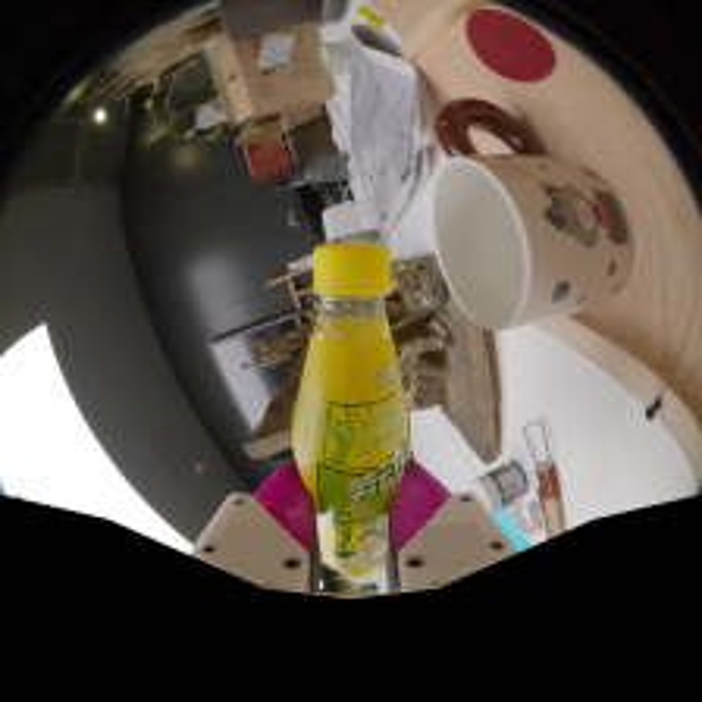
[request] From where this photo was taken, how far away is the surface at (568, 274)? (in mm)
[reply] I'd estimate 78 millimetres.
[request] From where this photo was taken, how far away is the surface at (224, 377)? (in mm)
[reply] I'd estimate 2423 millimetres.
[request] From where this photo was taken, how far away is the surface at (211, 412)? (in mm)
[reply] I'd estimate 2615 millimetres.
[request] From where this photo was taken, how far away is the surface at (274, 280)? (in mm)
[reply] I'd estimate 2174 millimetres.
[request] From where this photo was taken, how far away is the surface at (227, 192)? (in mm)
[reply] I'd estimate 1891 millimetres.
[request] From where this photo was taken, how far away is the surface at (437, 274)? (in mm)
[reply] I'd estimate 289 millimetres.
